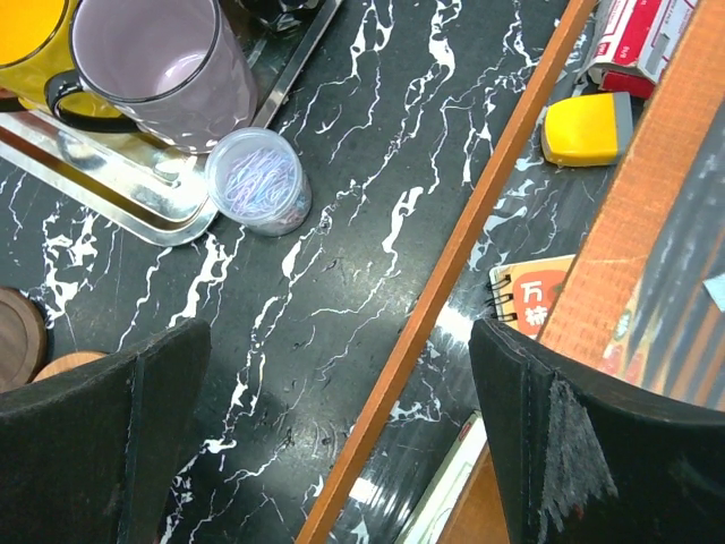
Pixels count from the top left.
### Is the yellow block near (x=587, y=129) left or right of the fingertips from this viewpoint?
right

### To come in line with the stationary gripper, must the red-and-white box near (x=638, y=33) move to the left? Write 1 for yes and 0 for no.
1

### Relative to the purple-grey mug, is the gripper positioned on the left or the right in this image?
right

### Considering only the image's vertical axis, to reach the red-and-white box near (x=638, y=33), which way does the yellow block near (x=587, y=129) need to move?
up

